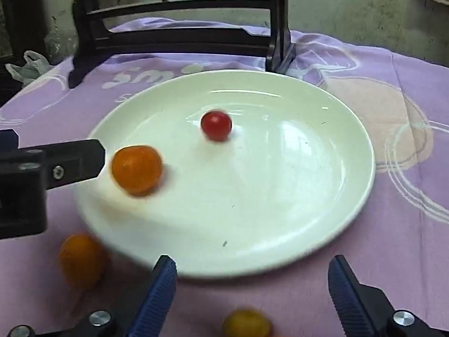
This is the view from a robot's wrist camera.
- In Hebrew reading order, which of the red cherry tomato at (216,126) or the loose orange fruit at (83,259) would be read last?
- The loose orange fruit.
- Which of the red cherry tomato at (216,126) or the loose orange fruit at (83,259) would a ball rolled straight from the camera at constant speed take longer to hit, if aimed at each in turn?
- The red cherry tomato.
- When the orange mandarin at (136,169) is pulled away from the red cherry tomato at (216,126), which side of the orange mandarin at (136,169) goes first, right or left?
- Left.
